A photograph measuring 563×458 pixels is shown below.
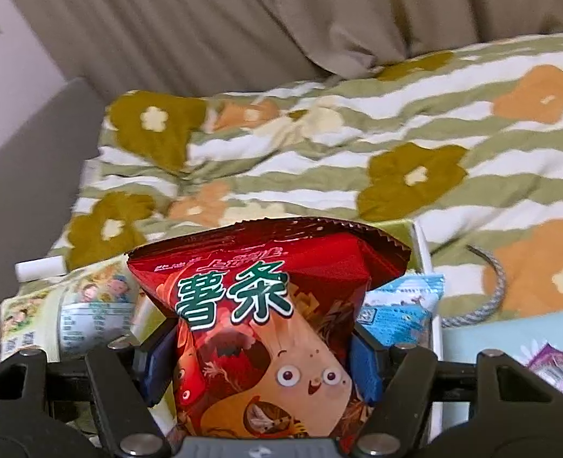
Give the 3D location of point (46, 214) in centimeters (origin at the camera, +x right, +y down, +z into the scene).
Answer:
(-76.1, -4.9, 114.6)

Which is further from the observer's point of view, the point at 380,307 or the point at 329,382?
the point at 380,307

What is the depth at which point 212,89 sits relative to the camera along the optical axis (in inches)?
58.27

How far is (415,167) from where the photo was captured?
0.81 metres

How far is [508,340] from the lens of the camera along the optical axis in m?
0.32

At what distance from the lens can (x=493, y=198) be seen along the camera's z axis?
64.8 centimetres

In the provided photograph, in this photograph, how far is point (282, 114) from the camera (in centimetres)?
109.1

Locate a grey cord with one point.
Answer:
[500,293]

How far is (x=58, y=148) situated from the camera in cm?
124.7

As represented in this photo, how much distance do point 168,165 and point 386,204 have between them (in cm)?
66.3

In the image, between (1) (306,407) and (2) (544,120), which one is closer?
(1) (306,407)

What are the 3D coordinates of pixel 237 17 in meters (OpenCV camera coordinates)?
(-0.141, -0.721, 1.233)

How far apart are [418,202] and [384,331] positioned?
571 millimetres

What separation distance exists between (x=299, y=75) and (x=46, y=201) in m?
0.98

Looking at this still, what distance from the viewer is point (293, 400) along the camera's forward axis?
9.9 cm

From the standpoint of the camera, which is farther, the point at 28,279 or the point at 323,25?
the point at 323,25

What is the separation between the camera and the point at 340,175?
2.931 ft

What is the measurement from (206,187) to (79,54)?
890 mm
